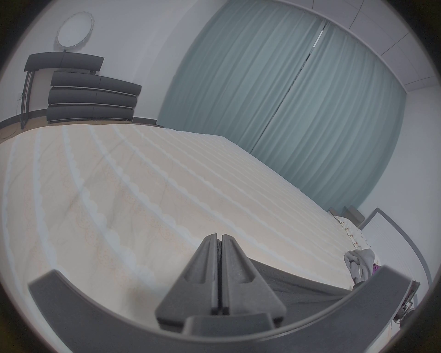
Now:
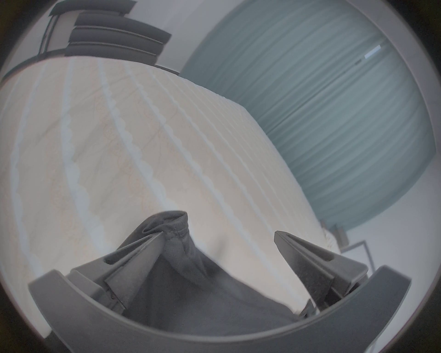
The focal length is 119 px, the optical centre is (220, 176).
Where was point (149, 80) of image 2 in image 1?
[140, 140]
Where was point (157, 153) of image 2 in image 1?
[172, 204]
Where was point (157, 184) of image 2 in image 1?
[182, 228]
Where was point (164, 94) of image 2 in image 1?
[157, 150]
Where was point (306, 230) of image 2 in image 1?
[317, 225]
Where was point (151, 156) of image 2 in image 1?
[169, 208]
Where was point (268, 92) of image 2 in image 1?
[239, 115]
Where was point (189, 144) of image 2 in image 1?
[192, 189]
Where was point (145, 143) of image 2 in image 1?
[160, 199]
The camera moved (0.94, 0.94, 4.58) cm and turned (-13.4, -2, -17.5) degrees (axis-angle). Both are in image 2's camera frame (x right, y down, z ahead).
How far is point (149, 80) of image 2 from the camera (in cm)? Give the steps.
In image 1: (140, 140)
Lens distortion: too large to triangulate
Depth by eye ≈ 23.0 cm
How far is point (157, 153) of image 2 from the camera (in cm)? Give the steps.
In image 1: (172, 204)
Lens distortion: too large to triangulate
Depth by eye ≈ 15.4 cm
